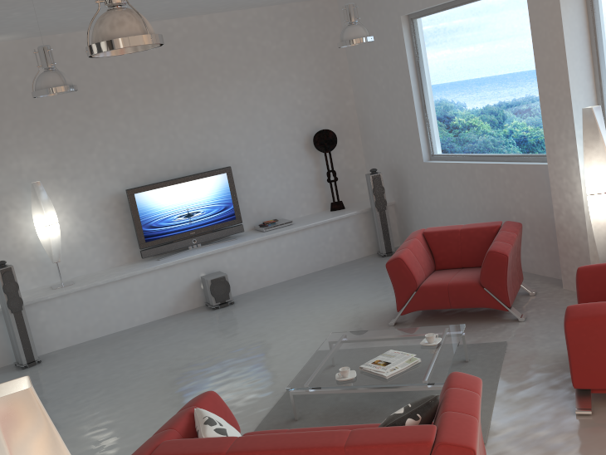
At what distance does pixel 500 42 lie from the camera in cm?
761

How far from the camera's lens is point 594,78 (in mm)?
6577

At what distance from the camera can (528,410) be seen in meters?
4.92

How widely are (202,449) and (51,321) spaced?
17.4 feet

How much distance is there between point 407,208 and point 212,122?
111 inches

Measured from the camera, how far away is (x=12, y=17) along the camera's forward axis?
698 cm

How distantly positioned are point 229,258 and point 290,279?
2.92 feet

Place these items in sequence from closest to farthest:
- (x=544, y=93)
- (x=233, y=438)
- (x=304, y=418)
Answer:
1. (x=233, y=438)
2. (x=304, y=418)
3. (x=544, y=93)

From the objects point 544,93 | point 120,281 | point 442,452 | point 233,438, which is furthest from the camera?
point 120,281

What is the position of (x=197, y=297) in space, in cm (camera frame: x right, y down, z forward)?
(-129, 86, 908)

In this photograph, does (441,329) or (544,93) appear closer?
(441,329)

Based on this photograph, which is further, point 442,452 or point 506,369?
point 506,369

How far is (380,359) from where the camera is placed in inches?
214

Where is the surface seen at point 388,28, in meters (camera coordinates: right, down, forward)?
(1.07, -2.49, 9.18)

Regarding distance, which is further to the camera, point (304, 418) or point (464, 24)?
point (464, 24)

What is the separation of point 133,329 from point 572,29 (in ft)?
18.8

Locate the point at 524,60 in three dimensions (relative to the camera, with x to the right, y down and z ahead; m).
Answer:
(2.23, -1.69, 7.36)

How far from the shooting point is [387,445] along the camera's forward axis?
3.34m

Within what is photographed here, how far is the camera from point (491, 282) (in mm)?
6536

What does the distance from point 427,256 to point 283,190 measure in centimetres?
326

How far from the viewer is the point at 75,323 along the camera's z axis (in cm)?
849

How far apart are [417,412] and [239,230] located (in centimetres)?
614

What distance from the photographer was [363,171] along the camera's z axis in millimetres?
10575
